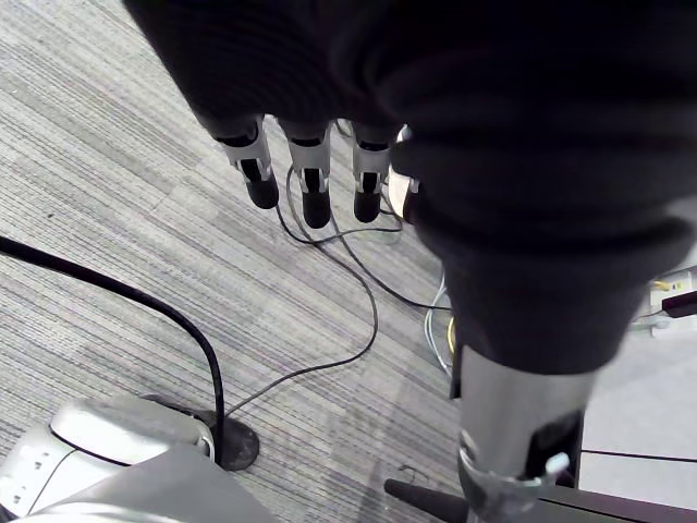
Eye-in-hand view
Please report the distance between the lens and the spot at (x=175, y=424). -> 24.9 cm
What's the range from the camera to the spot at (x=57, y=361)? -> 45.4 cm
Between the spot at (x=418, y=399) and the spot at (x=66, y=224), which is further from where the shot was taken? -> The spot at (x=418, y=399)
In terms of distance from the camera, does the spot at (x=579, y=377) exceed the spot at (x=159, y=336)? (yes/no) -> No
Say how far the spot at (x=123, y=83) is from the spot at (x=579, y=377). -> 84.7 cm
Measure the spot at (x=57, y=361) to the spot at (x=66, y=224), straight line. -> 21.1 cm
